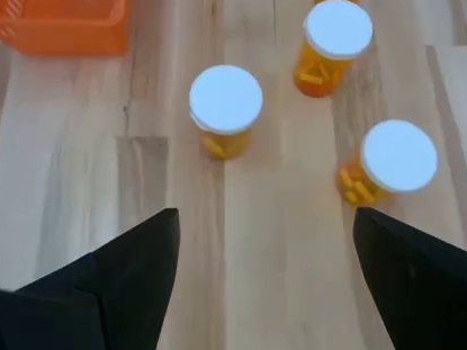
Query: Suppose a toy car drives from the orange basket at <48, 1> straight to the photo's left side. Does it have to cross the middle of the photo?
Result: no
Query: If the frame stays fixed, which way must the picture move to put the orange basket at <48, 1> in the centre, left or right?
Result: right
